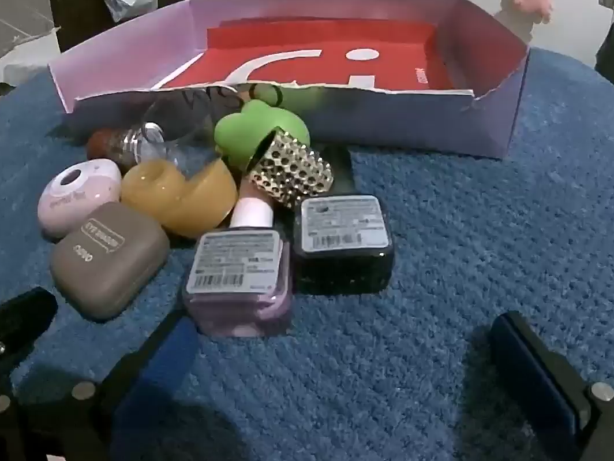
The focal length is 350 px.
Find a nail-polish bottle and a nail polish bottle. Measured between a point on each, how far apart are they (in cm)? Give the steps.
Nail-polish bottle: pixel (343, 240), depth ≈ 11.8 cm
Nail polish bottle: pixel (238, 284), depth ≈ 10.4 cm
Difference across the image ≈ 3.5 cm
Depth difference = 11.8 - 10.4 = 1.4 cm
Distance = sqrt(difference across the image^2 + depth difference^2) = sqrt(3.5^2 + 1.4^2) = 3.8 cm
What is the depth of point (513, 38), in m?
0.163
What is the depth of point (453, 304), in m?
0.121
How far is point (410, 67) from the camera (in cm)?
30.0
